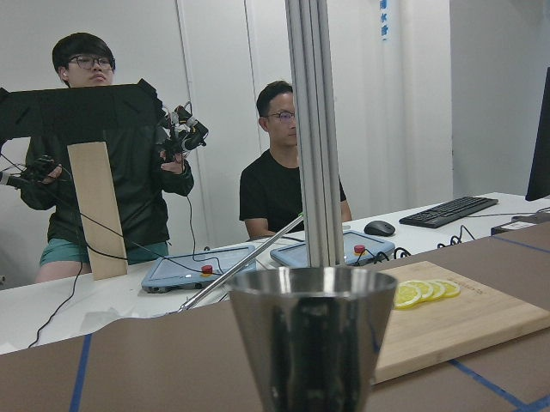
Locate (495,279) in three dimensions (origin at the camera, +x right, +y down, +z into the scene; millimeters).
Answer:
(355, 115, 645)

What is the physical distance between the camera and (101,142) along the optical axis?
1126 mm

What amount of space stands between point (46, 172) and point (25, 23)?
4.277 ft

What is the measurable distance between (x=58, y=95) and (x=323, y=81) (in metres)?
0.786

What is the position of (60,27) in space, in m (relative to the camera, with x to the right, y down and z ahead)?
(-1.169, -0.987, 2.163)

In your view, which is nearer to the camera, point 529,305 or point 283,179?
point 529,305

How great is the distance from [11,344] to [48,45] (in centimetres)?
189.8

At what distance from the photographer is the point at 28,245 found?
2.205 m

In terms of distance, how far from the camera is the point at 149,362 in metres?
0.506

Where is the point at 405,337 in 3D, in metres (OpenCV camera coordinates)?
(0.153, 0.153, 0.472)

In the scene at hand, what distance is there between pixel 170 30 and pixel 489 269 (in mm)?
2268

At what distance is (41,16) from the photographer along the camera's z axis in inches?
83.61

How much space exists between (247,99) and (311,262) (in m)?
2.072

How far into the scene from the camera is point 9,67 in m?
2.087

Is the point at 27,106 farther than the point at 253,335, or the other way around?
the point at 27,106

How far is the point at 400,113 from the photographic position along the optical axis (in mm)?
2652

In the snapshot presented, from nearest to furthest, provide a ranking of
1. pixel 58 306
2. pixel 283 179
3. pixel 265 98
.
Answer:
pixel 58 306
pixel 265 98
pixel 283 179

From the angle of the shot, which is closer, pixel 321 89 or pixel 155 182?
pixel 321 89

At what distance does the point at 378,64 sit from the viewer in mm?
2859

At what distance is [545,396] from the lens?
375mm

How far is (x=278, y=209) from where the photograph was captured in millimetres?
1673

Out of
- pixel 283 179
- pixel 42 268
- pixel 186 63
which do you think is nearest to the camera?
pixel 42 268

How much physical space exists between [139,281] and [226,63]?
1784 mm
